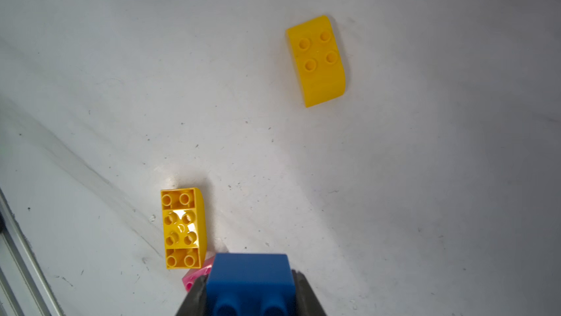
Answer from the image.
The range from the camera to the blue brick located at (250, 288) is 7.6 centimeters.
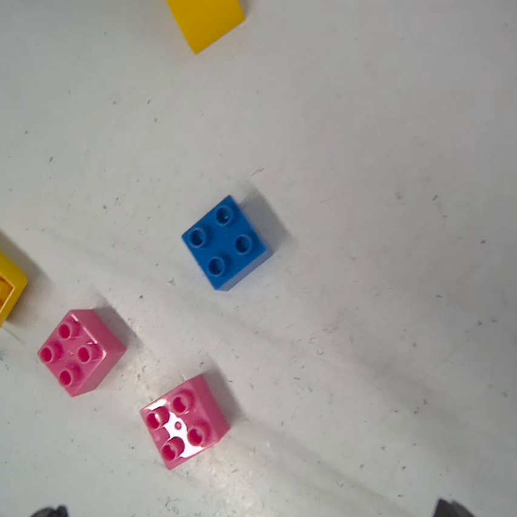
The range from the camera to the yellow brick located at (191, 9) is 20.5 centimeters.
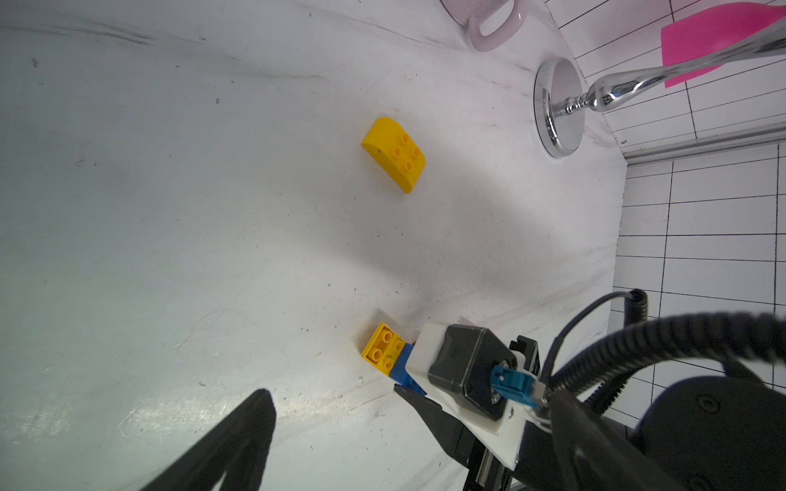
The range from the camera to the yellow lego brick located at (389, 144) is 24.6 centimeters.
